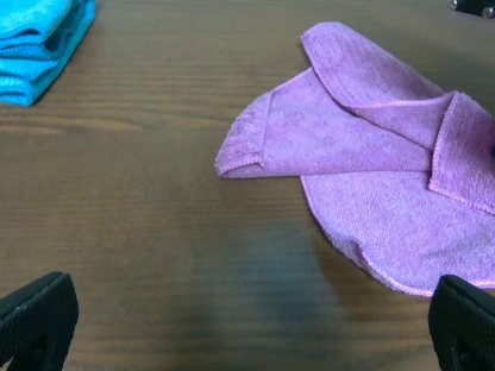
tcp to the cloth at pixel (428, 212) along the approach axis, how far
Approximately 150 mm
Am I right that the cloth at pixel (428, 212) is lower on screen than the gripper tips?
No
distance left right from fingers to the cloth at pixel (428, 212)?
Right: 122 mm
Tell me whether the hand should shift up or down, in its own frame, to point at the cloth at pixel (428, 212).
Down
